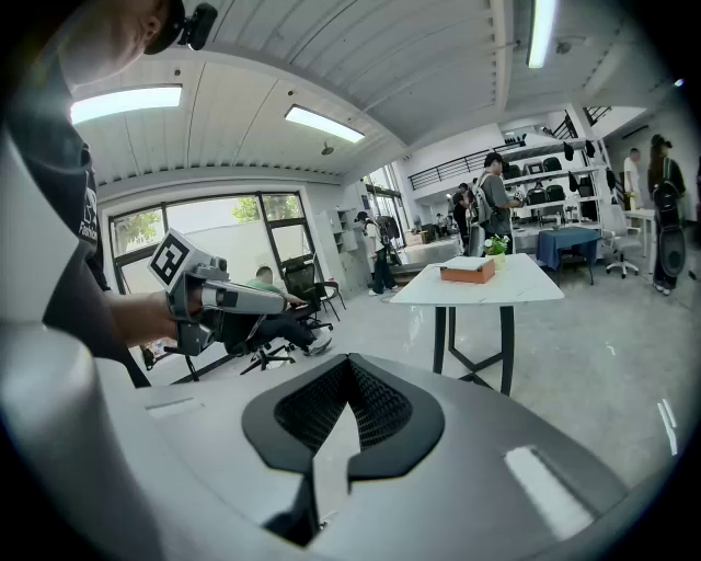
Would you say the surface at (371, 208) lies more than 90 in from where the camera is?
Yes
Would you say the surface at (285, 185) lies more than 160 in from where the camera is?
No
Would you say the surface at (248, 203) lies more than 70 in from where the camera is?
Yes
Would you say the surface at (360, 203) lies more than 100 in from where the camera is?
Yes
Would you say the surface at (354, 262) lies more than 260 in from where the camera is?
No
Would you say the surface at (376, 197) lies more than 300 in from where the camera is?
No
